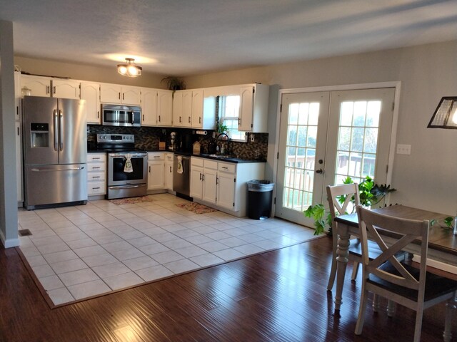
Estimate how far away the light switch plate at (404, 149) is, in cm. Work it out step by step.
Edges: (396, 149), (411, 149)
True size ≈ 16.7 cm
Size in pixels = 411 − 396 = 15 px
Focal length ≈ 350 px
Depth = focal length × true size ÷ size in pixels = 350 × 16.7 ÷ 15 = 389.7 cm
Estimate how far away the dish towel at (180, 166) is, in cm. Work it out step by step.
Edges: (180, 155), (180, 173)
True size ≈ 34.1 cm
Size in pixels = 173 − 155 = 18 px
Depth = focal length × true size ÷ size in pixels = 350 × 34.1 ÷ 18 = 663.1 cm
